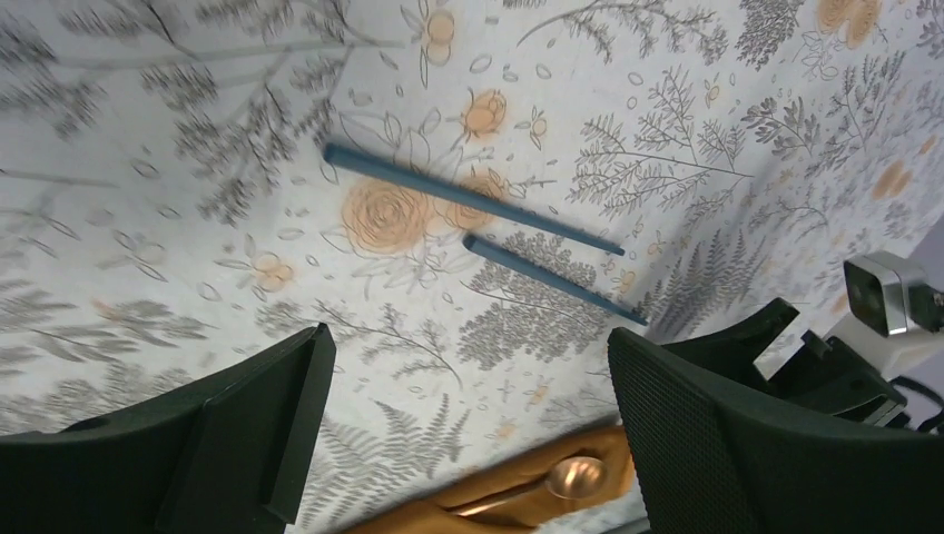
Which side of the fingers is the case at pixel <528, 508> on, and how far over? 0.046 metres to the right.
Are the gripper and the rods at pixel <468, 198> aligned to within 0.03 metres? Yes.
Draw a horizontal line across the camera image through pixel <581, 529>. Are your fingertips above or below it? Above.
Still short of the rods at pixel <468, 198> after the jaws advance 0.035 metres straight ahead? Yes.
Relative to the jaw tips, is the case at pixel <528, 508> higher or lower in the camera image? Lower.
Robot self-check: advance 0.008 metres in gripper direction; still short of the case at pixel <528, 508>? Yes.
